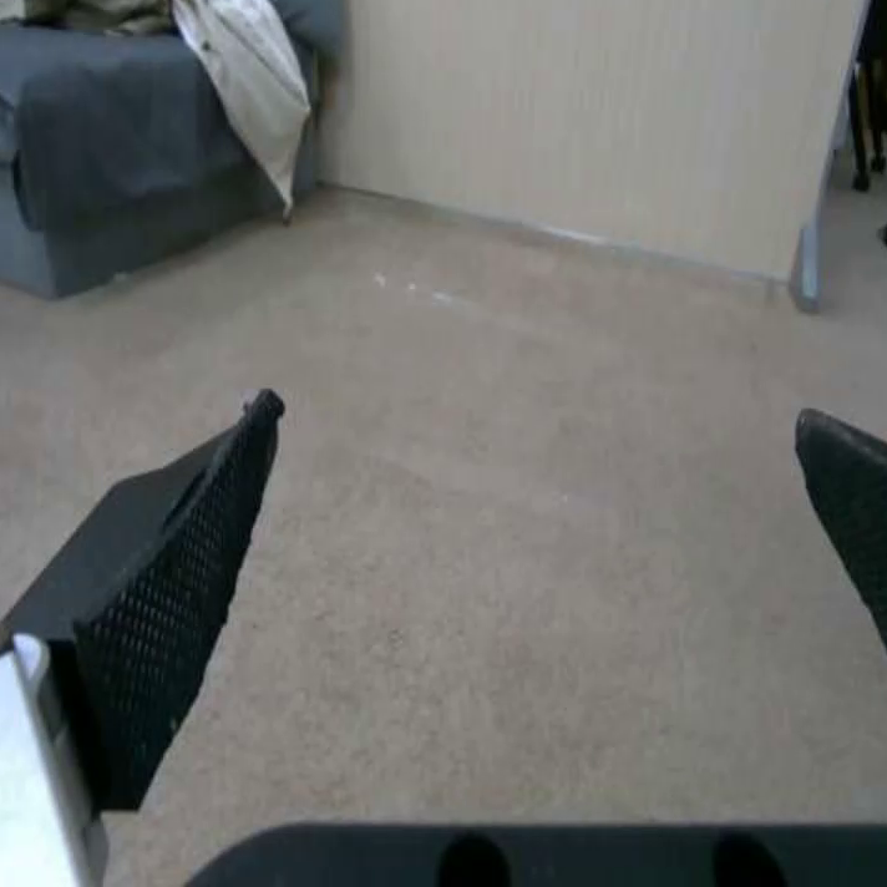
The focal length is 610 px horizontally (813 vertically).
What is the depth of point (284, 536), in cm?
59.6
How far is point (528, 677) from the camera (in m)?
0.491
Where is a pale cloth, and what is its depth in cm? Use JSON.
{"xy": [248, 70], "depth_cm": 114.0}
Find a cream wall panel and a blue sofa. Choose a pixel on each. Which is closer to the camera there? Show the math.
Cream wall panel: pixel (593, 102), depth ~ 127.0 cm
Blue sofa: pixel (44, 138), depth ~ 85.9 cm
Depths: 85.9 < 127.0
Answer: blue sofa
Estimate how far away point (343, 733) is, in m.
0.440
